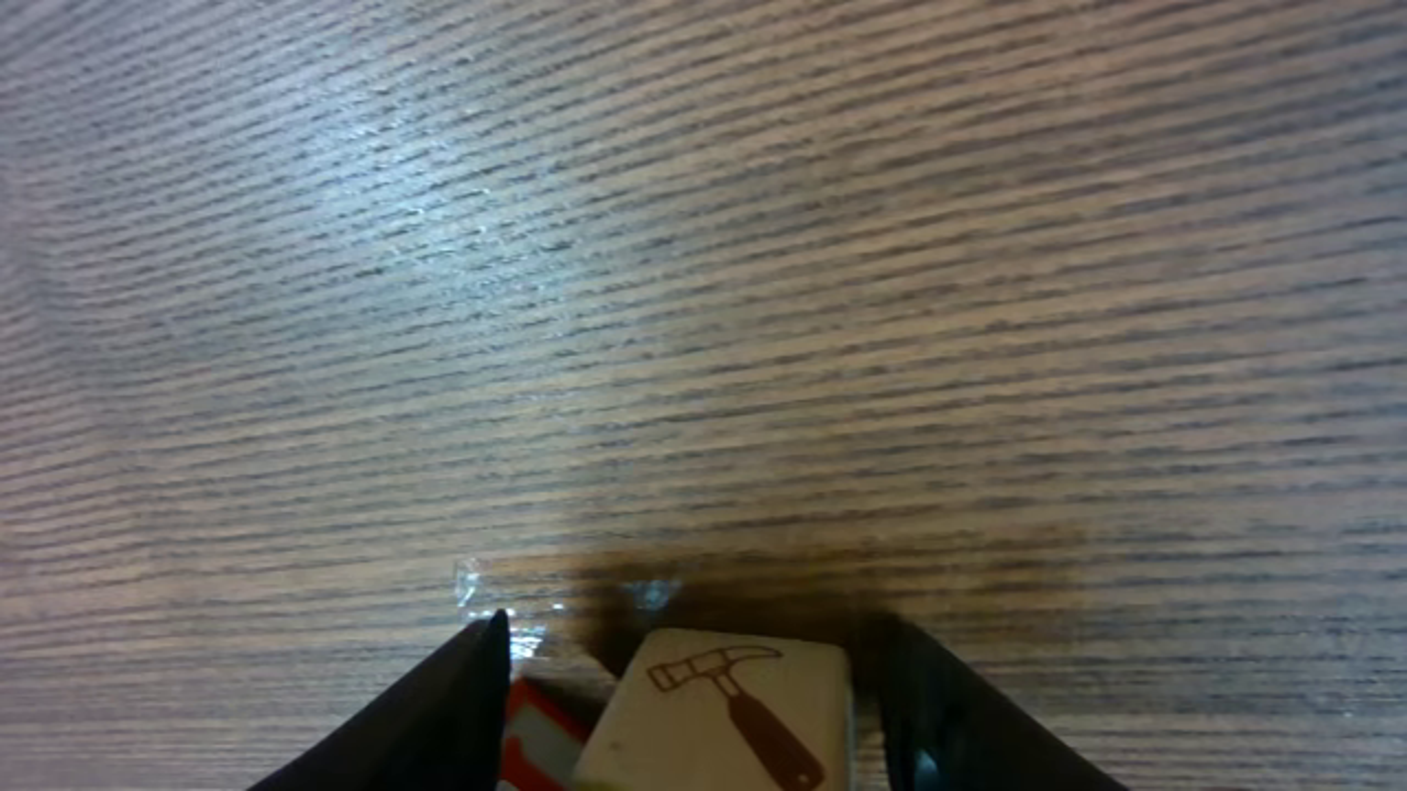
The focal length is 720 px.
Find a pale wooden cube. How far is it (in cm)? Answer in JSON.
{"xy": [726, 717], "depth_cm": 8.5}
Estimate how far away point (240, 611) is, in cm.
12.7
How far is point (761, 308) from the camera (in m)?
0.09
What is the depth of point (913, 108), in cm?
8.0
